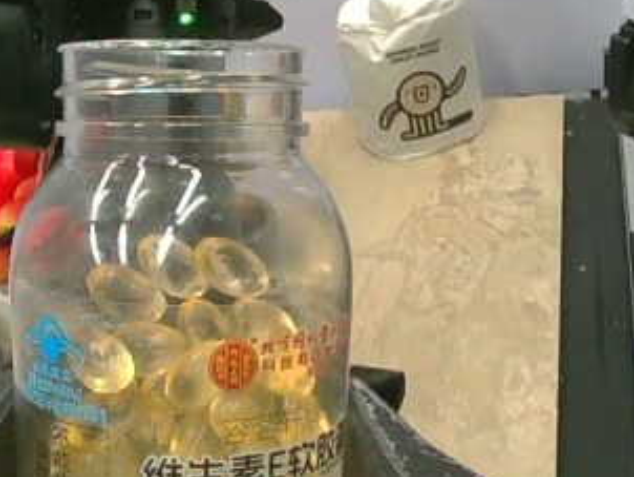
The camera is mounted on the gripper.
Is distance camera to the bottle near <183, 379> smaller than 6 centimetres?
Nope
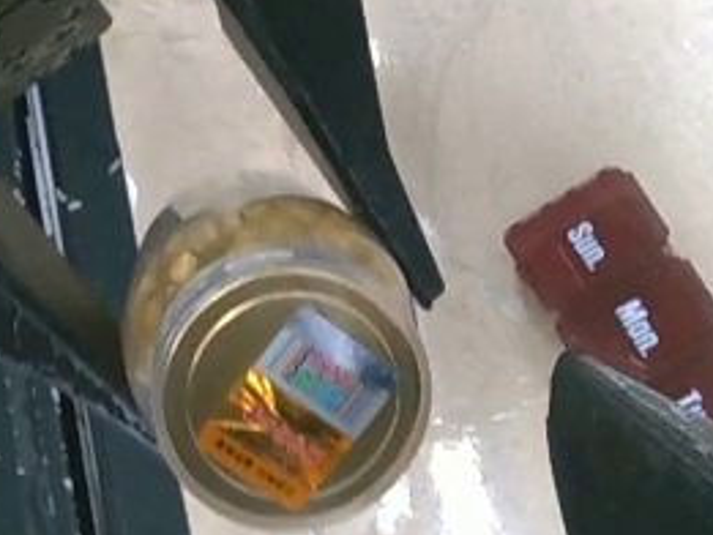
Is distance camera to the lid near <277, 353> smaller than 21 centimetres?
Yep
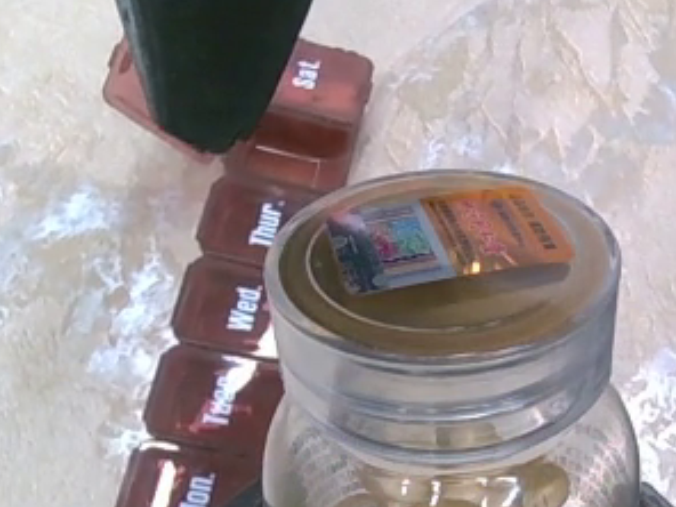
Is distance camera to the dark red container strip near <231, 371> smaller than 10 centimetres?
Nope
